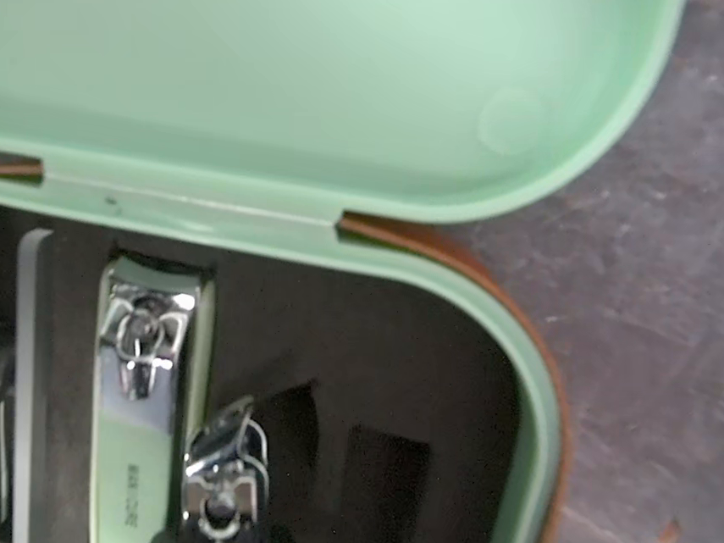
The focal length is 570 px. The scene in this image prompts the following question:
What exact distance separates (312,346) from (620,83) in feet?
0.19

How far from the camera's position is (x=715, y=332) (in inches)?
3.99

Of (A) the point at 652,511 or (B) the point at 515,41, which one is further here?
(A) the point at 652,511

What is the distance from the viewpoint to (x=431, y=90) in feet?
0.29

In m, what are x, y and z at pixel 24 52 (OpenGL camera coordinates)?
(-0.057, 0.035, -0.086)

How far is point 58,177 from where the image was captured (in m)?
0.08

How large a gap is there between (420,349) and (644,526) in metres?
0.05

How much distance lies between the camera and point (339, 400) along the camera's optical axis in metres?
0.10

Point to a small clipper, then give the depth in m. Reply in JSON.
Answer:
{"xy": [222, 465], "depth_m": 0.086}

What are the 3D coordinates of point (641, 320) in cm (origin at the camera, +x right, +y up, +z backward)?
(4.1, -0.7, -10.1)

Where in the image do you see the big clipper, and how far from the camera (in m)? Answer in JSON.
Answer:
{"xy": [149, 374], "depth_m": 0.089}

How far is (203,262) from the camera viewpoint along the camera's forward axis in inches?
3.55

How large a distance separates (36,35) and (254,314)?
0.06 m

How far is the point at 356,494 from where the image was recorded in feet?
0.33

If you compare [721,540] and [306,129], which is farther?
[721,540]

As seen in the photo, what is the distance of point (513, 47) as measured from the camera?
0.09 meters

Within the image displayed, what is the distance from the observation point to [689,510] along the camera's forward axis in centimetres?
10.9

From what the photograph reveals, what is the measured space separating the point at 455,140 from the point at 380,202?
1.5cm

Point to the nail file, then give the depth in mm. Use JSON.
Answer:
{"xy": [28, 506], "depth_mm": 97}
